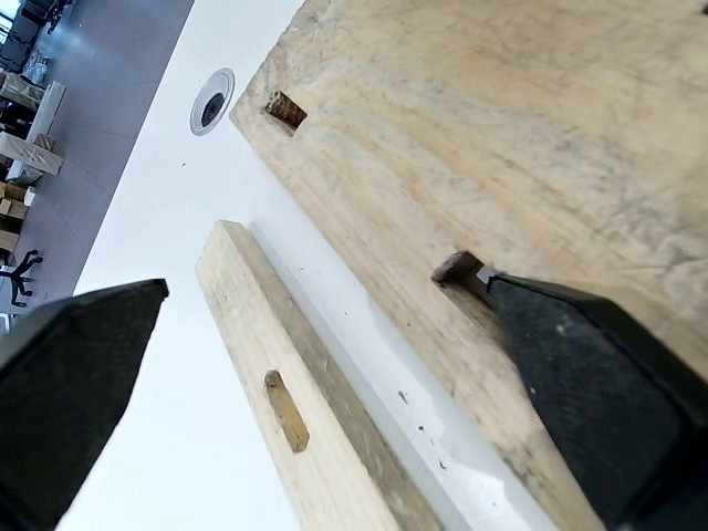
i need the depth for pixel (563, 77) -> 9.8 cm
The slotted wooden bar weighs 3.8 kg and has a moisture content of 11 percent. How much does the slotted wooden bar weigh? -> 3.8 kg
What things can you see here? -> Wooden board, slotted wooden bar, white table, gripper fingers, chair base, boxes
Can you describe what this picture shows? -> Two dark gripper fingers are held above a white table where a wooden bar with a slot lies beside a large wooden board with slots cut in it.
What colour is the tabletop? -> White
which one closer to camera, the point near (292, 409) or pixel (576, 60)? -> pixel (576, 60)
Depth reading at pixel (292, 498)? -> 11.7 cm
